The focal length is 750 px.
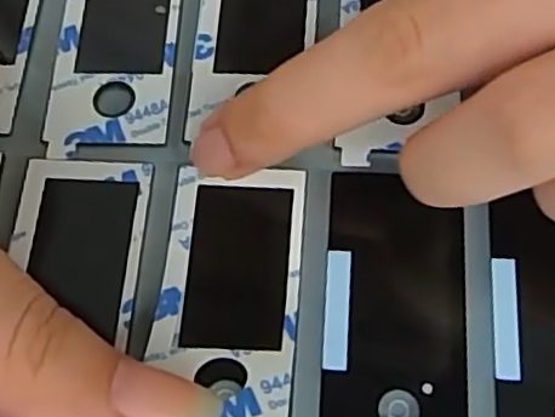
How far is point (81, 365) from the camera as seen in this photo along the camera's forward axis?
0.111 m

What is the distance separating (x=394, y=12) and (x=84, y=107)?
7.8cm

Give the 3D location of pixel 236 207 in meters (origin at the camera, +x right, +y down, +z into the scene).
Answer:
(-0.009, 0.000, 0.159)

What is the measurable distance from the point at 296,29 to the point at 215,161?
0.041m

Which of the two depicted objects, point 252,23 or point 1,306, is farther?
point 252,23

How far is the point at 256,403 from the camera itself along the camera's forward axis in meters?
0.127

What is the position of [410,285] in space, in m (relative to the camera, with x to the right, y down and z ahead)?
(0.026, 0.015, 0.147)

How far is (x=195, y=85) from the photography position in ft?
0.553

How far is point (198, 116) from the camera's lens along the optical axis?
0.165m

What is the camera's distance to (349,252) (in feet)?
0.494

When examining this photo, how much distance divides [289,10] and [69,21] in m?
0.051

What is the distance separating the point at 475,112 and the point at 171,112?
7.8 cm

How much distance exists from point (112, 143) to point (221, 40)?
35mm

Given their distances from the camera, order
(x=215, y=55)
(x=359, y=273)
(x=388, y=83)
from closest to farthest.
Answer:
(x=388, y=83), (x=359, y=273), (x=215, y=55)

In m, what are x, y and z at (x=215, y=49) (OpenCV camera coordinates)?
(-0.014, -0.036, 0.172)

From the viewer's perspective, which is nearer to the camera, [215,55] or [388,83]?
[388,83]

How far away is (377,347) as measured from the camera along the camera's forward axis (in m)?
0.143

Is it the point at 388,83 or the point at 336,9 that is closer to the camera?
the point at 388,83

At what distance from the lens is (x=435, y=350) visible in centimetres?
14.2

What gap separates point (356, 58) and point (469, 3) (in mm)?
20

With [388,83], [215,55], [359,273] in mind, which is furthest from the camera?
[215,55]

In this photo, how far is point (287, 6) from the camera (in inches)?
6.92

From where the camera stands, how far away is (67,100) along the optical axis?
0.169 meters
